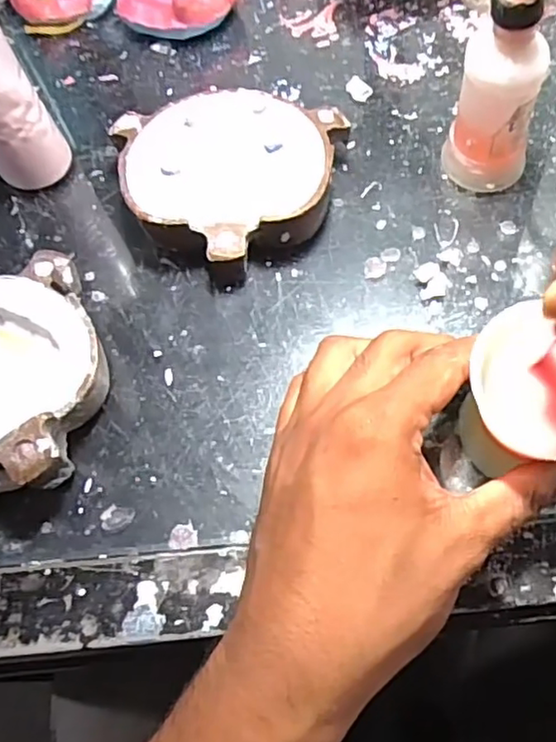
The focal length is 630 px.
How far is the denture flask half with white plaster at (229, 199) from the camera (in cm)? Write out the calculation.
Edges: (108, 130), (349, 130)
Physical size ≈ 12.0 cm
Size in pixels = 349 − 108 = 241 px
Distance = focal length × physical size ÷ size in pixels = 630 × 12.0 ÷ 241 = 31.4 cm
